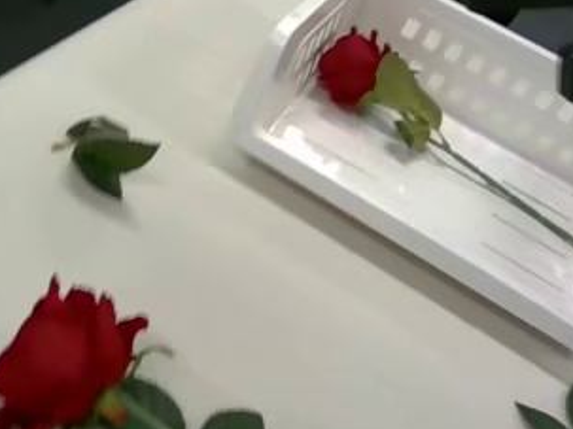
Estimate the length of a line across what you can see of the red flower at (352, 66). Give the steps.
Actual span ≈ 7.3 cm
Opposite edges: (329, 95), (377, 37)
Span in pixels = √((377 − 329)² + (95 − 37)²) = 75 px
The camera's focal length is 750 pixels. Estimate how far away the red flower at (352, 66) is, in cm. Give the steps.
Distance = focal length × actual span / span in pixels = 750 × 7.3 / 75 = 73.0 cm
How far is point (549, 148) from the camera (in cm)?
75.5
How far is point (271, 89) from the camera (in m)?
0.62
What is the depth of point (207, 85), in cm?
70.8
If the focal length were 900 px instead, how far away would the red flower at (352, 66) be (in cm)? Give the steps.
Distance = focal length × actual span / span in pixels = 900 × 7.3 / 75 = 87.6 cm
